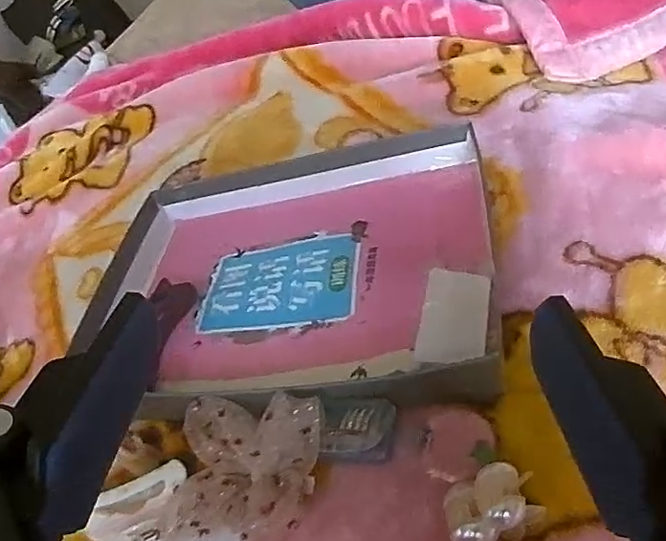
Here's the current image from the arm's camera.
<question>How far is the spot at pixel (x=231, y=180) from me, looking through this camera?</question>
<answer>Approximately 516 millimetres.</answer>
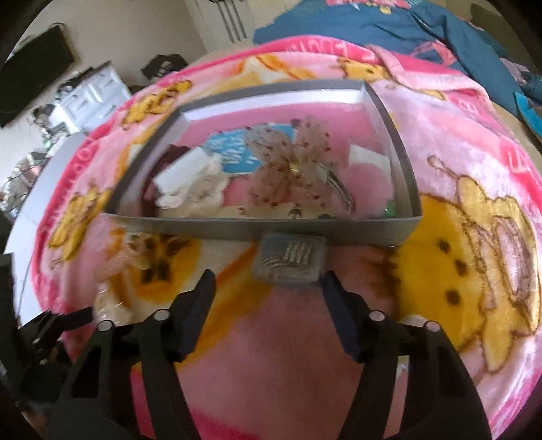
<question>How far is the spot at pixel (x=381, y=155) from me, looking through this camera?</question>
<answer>Approximately 162 millimetres.</answer>
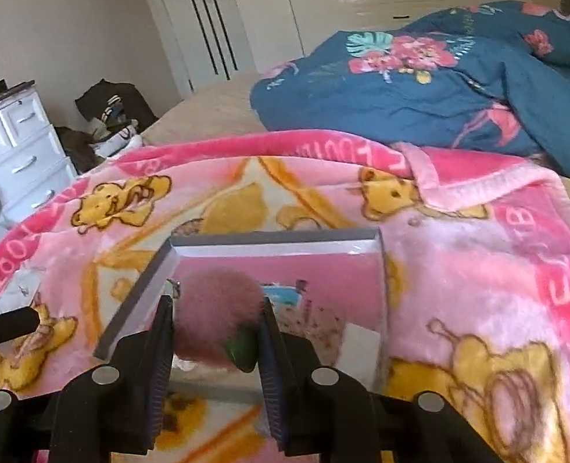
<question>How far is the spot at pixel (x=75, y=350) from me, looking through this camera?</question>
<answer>Approximately 386 millimetres.</answer>
